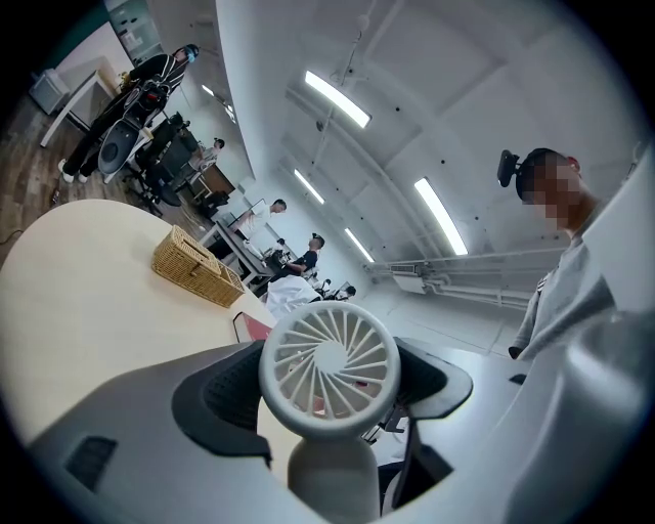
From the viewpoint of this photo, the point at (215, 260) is 0.47m away.
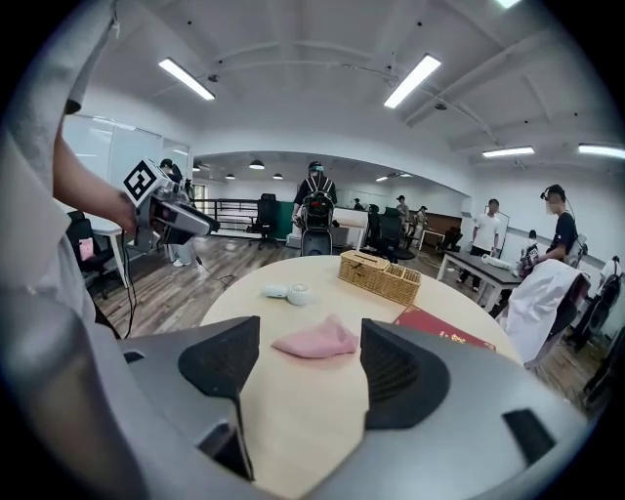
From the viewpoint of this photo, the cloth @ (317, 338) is 0.28m away.
